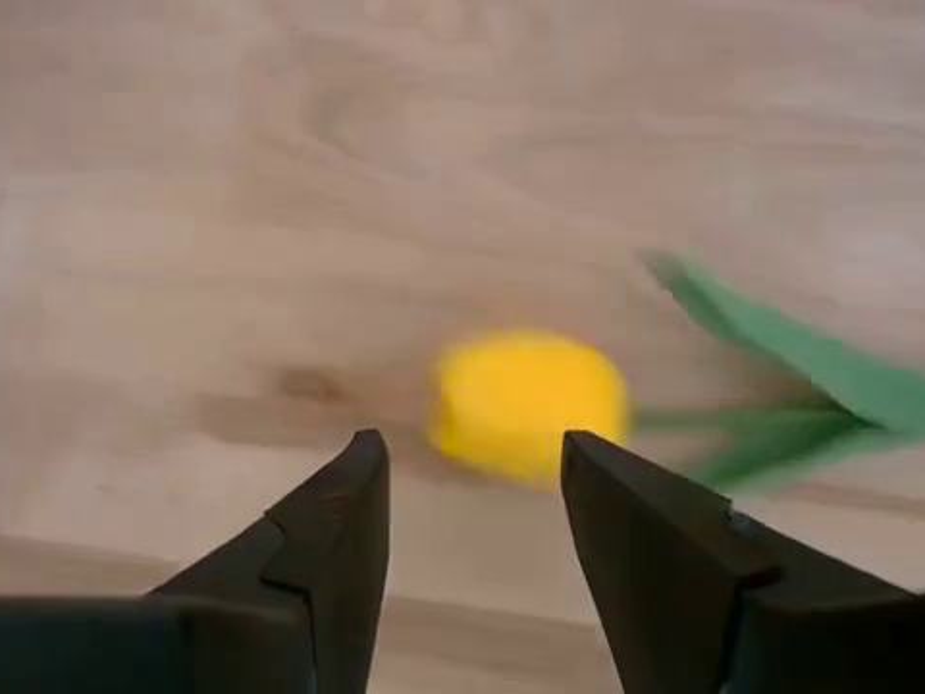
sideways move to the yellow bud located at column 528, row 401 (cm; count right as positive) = 1.5
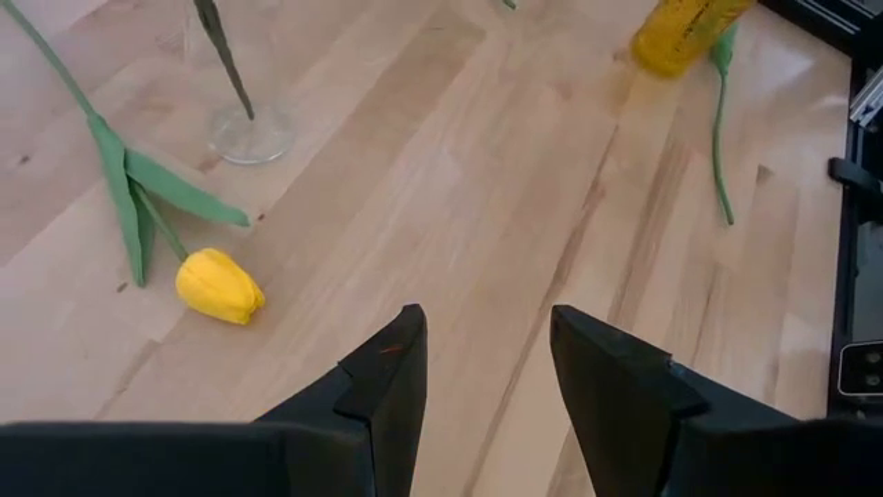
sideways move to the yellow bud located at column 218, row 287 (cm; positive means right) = -13.0
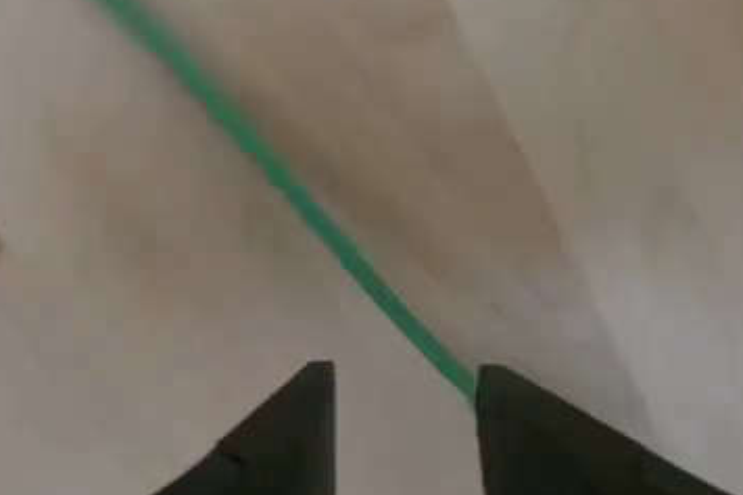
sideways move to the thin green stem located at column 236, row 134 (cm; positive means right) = -3.0
